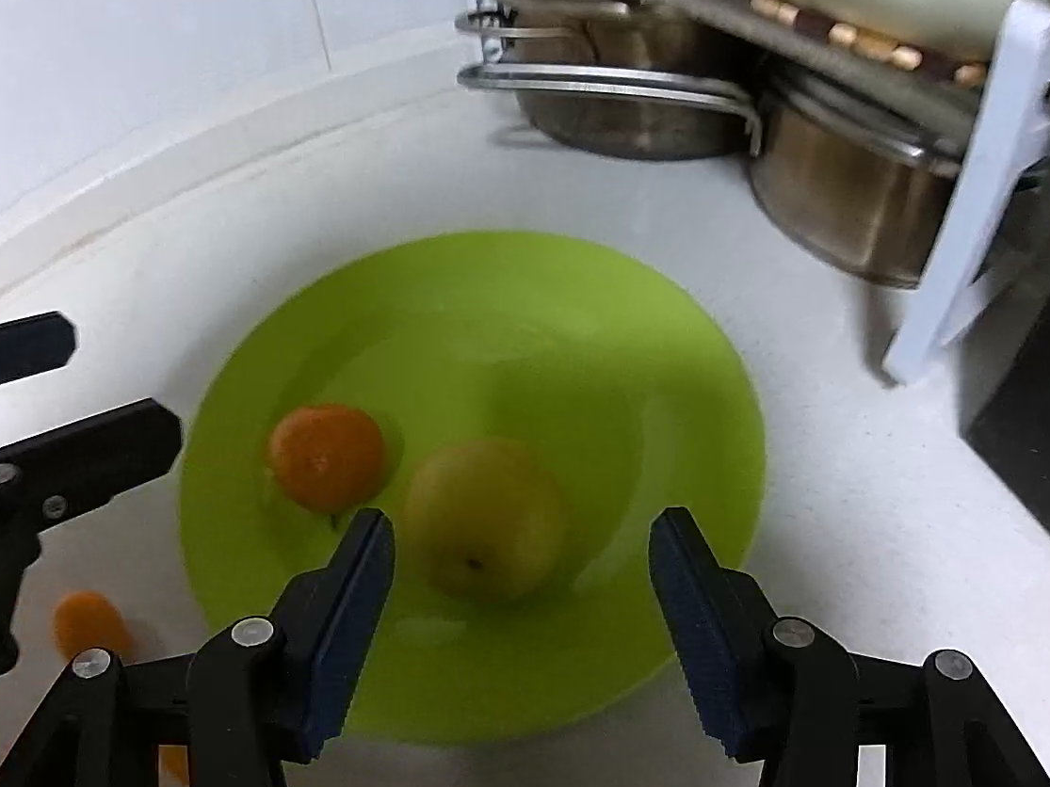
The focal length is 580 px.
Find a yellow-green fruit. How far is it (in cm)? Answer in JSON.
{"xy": [486, 521], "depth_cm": 15.1}
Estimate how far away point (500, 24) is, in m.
0.332
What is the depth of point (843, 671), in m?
0.063
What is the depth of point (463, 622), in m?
0.168
